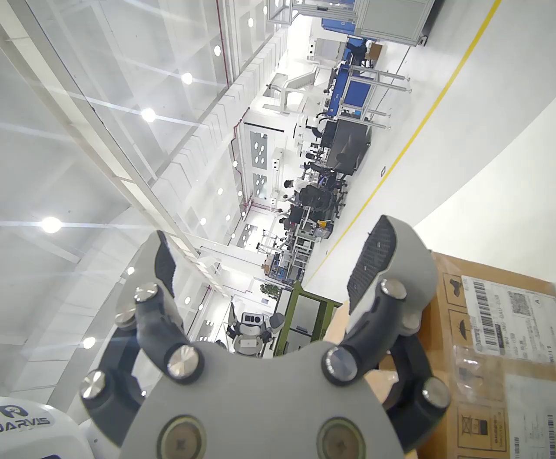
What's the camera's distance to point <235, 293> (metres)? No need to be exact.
7.1 m
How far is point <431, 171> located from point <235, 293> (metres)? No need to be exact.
6.7 m
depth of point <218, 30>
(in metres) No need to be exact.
4.3 m
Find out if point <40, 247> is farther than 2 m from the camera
yep
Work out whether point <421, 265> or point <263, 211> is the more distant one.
point <263, 211>
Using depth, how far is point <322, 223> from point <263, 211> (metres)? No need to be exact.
2.6 m
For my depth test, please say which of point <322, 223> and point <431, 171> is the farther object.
point <322, 223>
